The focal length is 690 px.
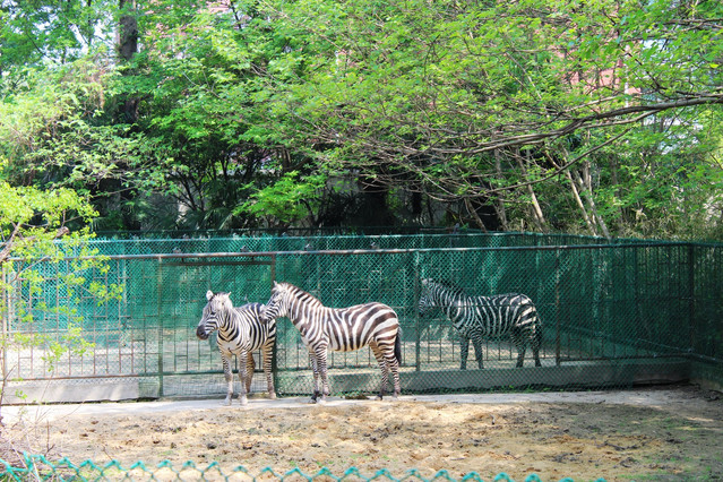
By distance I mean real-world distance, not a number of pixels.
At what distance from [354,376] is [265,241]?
14.1ft

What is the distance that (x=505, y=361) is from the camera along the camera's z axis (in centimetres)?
1153

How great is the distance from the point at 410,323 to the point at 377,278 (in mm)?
1074

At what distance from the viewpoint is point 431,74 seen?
9.70 meters

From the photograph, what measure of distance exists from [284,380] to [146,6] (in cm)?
1520

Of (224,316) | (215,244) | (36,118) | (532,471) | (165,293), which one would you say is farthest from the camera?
(36,118)

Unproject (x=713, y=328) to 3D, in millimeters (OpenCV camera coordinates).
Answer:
(5171, 1289, 10117)

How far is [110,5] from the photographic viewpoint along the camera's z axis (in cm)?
2033

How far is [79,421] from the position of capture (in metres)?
8.41

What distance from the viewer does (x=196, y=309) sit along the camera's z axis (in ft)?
39.6

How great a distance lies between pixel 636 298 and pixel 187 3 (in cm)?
1487

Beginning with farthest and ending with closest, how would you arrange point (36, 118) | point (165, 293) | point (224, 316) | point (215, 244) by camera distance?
point (36, 118) > point (215, 244) > point (165, 293) > point (224, 316)

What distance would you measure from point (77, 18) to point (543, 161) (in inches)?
569

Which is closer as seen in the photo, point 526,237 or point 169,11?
point 526,237

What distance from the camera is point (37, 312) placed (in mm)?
12961

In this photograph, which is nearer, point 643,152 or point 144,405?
point 144,405

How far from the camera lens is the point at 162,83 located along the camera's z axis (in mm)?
19266

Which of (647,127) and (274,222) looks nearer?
(647,127)

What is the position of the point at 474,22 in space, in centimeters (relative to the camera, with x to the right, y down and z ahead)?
(145, -280, 880)

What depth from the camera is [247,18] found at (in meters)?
19.2

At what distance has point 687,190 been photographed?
12844mm

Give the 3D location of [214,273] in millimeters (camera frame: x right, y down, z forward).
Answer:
(-2803, 614, 13117)

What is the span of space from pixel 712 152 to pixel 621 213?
2444 millimetres
